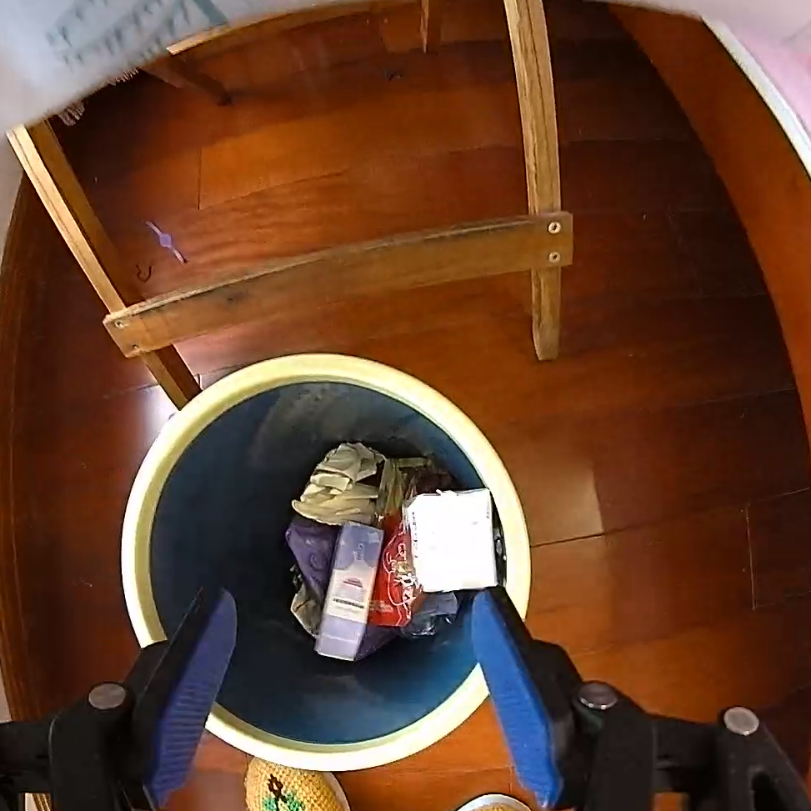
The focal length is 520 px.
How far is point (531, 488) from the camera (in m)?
0.498
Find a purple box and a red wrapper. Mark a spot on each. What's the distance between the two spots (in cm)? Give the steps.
Purple box: pixel (348, 591), depth ≈ 37.6 cm
Red wrapper: pixel (398, 579), depth ≈ 38.4 cm
Gap in the image plane ≈ 3.9 cm
Depth gap = 38.4 − 37.6 = 0.8 cm
Distance = √(gap in the image plane² + depth gap²) = √(3.9² + 0.8²) = 4.0 cm
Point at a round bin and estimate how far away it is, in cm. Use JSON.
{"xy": [143, 517], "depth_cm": 29.1}
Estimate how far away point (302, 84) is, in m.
0.622
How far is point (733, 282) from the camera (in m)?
0.472
